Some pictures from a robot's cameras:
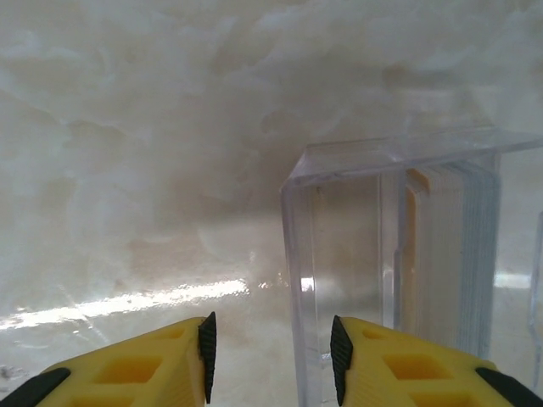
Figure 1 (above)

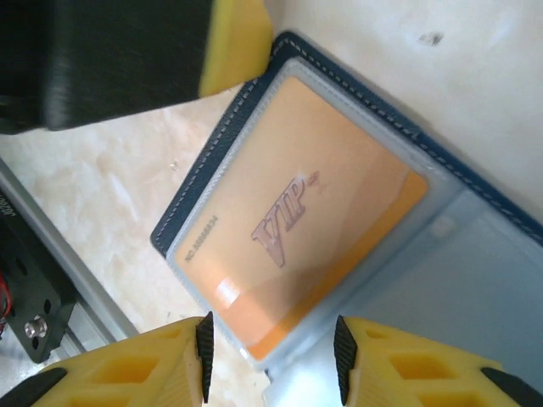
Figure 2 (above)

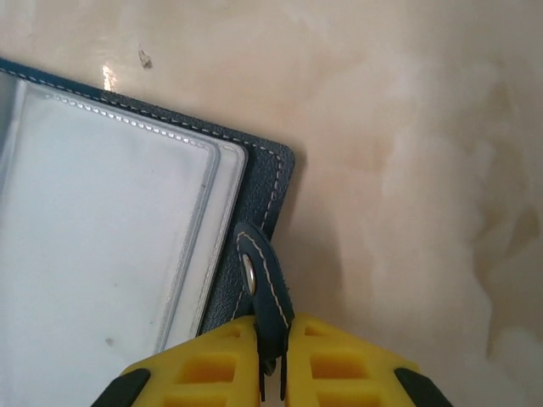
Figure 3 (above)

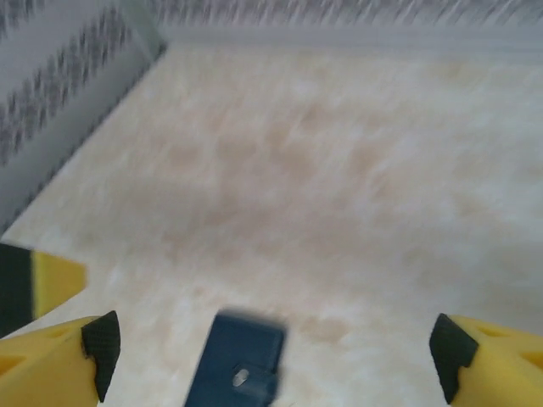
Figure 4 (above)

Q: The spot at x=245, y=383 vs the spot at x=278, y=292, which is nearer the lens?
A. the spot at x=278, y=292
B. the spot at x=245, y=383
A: B
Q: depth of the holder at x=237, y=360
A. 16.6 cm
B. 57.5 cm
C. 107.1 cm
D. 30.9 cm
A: D
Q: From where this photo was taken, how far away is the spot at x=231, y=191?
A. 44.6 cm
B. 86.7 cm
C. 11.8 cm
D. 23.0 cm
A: A
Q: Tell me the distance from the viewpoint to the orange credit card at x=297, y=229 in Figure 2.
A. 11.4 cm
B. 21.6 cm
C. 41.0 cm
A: A
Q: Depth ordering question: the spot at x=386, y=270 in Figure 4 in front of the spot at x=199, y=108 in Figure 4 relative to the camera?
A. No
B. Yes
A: B
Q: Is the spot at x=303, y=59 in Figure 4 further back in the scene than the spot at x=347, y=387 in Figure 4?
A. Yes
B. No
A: A
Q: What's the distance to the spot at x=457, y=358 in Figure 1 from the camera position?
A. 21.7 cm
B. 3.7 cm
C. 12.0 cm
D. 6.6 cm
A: D
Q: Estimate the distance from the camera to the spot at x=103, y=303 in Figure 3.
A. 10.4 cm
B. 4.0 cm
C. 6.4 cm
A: A
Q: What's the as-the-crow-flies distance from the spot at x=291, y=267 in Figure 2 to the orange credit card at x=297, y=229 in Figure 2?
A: 1.4 cm.
